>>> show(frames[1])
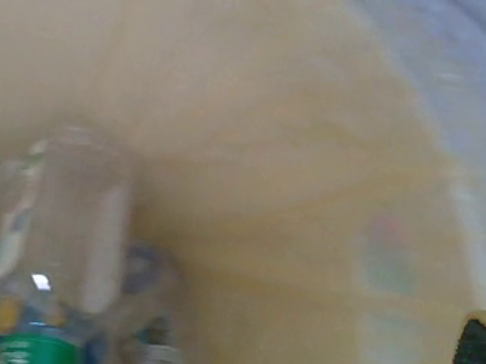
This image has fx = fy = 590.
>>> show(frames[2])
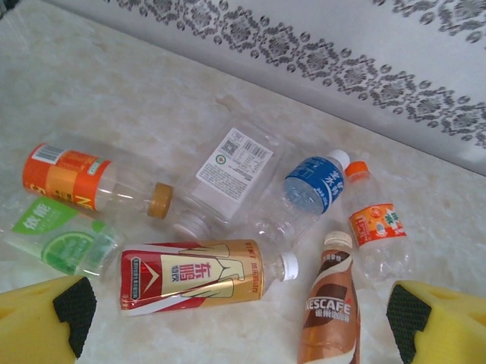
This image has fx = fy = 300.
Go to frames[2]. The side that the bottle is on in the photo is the right.
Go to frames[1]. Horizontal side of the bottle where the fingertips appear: right
